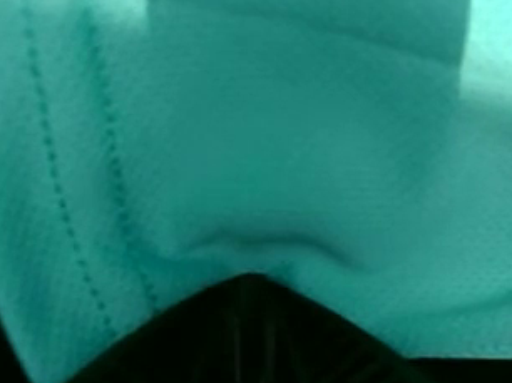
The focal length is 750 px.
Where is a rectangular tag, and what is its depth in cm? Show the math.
Location: (308, 4)
Endpoints: (138, 113), (455, 113)
Apparent size = 455 - 138 = 317 px
Physical size ≈ 4.7 cm
Distance from the camera = focal length * physical size / apparent size = 750 * 4.7 / 317 = 11.1 cm
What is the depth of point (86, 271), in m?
0.119
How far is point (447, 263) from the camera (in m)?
0.127
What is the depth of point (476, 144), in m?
0.117
